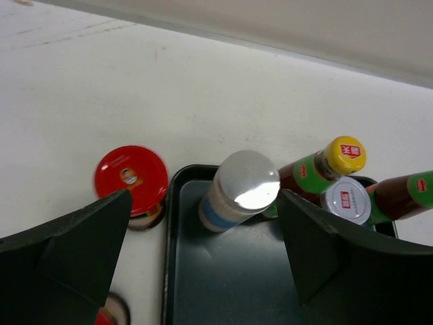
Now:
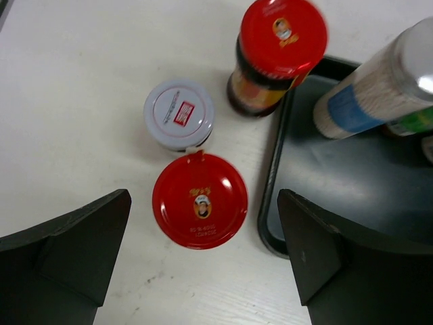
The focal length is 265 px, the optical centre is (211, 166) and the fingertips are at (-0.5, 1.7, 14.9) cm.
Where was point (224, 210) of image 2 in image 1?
out of view
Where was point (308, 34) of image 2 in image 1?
[151, 176]
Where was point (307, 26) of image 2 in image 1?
[149, 170]
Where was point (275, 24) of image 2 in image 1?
[122, 173]
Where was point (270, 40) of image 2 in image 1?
[119, 187]
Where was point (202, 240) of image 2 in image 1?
out of view
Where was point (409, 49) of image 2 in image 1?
[224, 177]
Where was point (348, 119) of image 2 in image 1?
[217, 221]
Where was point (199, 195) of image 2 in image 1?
out of view
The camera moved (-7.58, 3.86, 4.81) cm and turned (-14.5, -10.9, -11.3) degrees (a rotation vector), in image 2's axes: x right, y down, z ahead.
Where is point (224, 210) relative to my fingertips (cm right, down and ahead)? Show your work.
Same point in image 1: out of view, so can't triangulate
Estimated depth ≈ 18.0 cm
Right of the camera = (x - centre x) · depth / focal length = (224 - 211) · 18.0 / 265 = 0.9 cm
Down from the camera = (y - centre y) · depth / focal length = (210 - 166) · 18.0 / 265 = 3.0 cm
From the fingertips = (right, down, depth) - fingertips = (0.9, 3.0, 18.0) - (-0.5, 1.7, 14.9) = (1.4, 1.3, 3.1) cm
Between the fingers? no
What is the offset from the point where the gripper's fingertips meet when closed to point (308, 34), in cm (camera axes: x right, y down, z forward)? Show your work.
Same point in image 1: (151, 176)
Lens distortion: small
Corrected for the turn = (151, 176) rotated by (14.5, 10.9, 11.3) degrees = (207, 102)
Shift in x = 207 - 308 = -101 px
Pixels from centre = 207 - 211 = -4 px
Depth = (focal length · move right - pixels from centre · move ahead) / shift = (265 · (-7.58) - (-4) · 4.81) / (-101) = (-2008.7 - (-19.24)) / (-101) = -1989.46 / (-101) = 19.7 cm
Right of the camera = (x - centre x) · depth / focal length = (308 - 211) · 19.7 / 265 = 7.2 cm
Down from the camera = (y - centre y) · depth / focal length = (34 - 166) · 19.7 / 265 = -9.8 cm
From the fingertips = (right, down, depth) - fingertips = (7.2, -9.8, 19.7) - (-0.5, 1.7, 14.9) = (7.7, -11.5, 4.8) cm
Between the fingers? no
